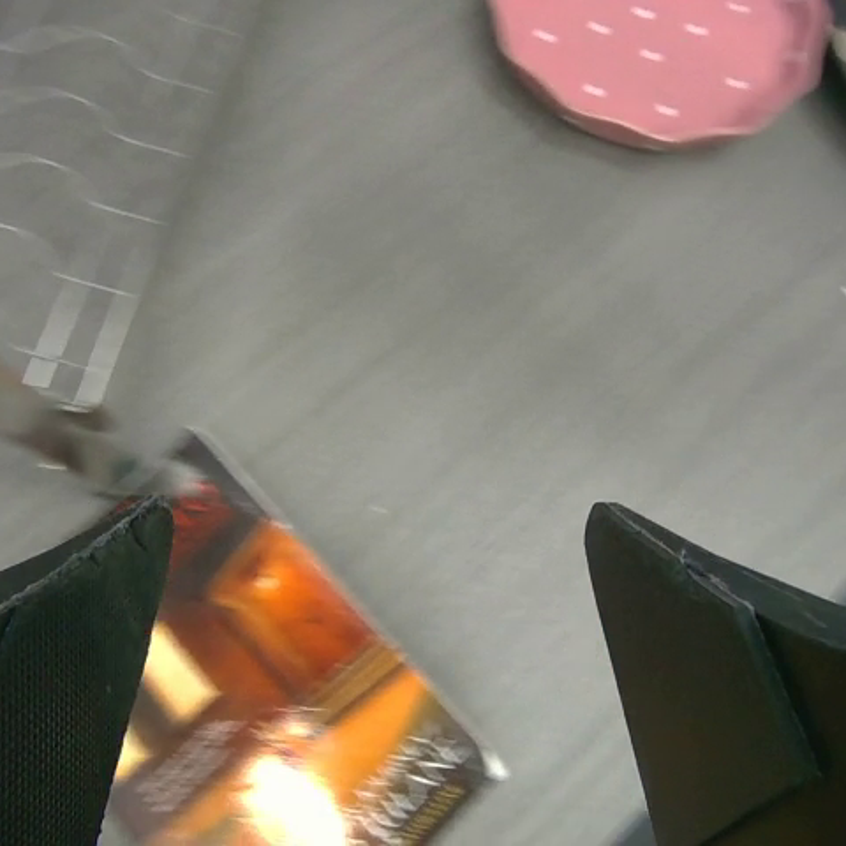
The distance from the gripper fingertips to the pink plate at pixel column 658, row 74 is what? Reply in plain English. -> The distance separating the pink plate at pixel column 658, row 74 from the fingertips is 369 mm.
